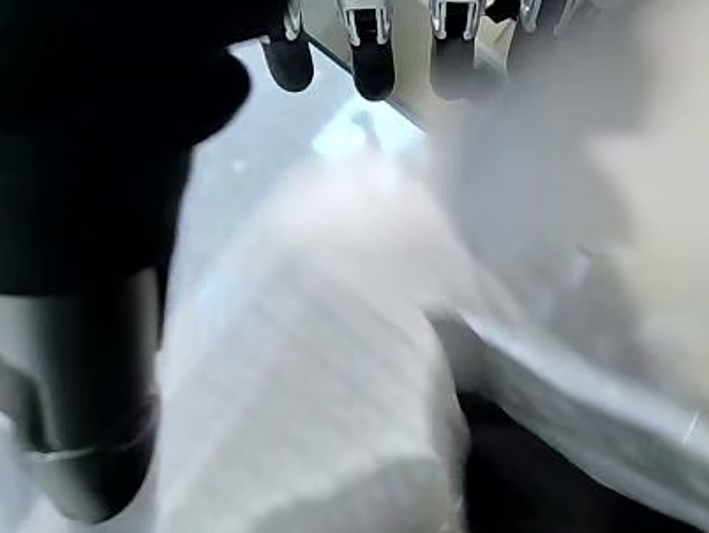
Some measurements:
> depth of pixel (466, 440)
Approx. 15.2cm.
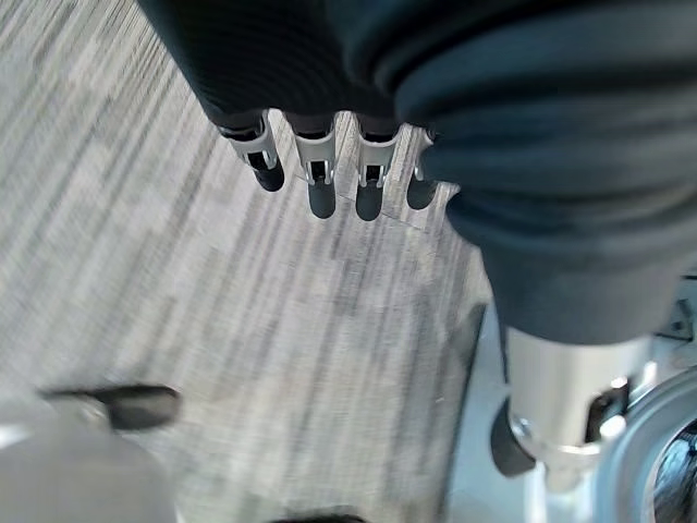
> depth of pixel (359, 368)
Approx. 63.4cm.
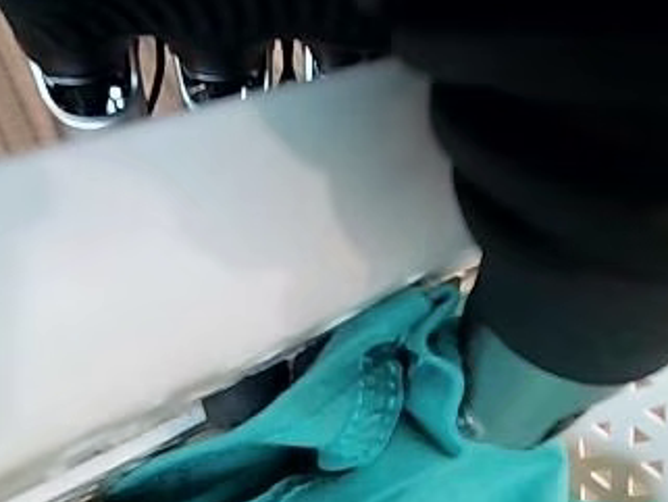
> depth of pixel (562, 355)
Approx. 8.7cm.
